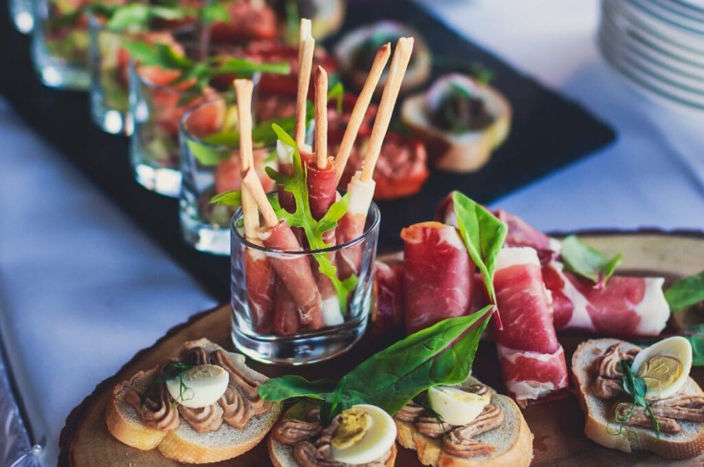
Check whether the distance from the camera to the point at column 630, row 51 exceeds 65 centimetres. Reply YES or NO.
YES
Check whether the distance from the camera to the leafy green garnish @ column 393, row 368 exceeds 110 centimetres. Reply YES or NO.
NO
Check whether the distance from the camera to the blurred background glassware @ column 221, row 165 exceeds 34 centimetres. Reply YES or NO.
YES
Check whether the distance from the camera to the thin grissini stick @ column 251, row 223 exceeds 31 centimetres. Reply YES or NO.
YES
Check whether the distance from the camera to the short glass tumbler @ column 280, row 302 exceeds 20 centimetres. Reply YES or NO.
YES
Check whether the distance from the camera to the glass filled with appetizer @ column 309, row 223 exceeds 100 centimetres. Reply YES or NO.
NO
